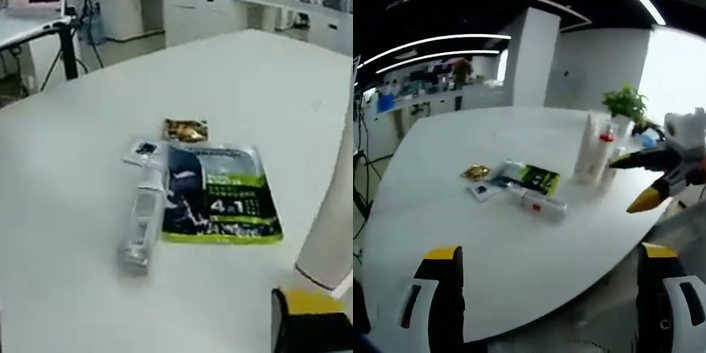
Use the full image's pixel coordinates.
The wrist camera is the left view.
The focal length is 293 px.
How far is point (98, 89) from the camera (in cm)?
55.2
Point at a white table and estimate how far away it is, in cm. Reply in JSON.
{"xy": [68, 323], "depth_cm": 20.1}
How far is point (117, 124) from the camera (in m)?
0.439
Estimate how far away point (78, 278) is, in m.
0.234
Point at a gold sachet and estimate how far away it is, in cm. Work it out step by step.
Location: (180, 129)
Endpoints: (163, 129), (207, 132)
Apparent size = √((207 - 163)² + (132 - 129)²) = 44 px
True size ≈ 6.3 cm
Depth = focal length × true size / apparent size = 293 × 6.3 / 44 = 42.0 cm
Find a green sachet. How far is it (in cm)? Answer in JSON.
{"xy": [221, 194], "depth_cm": 30.0}
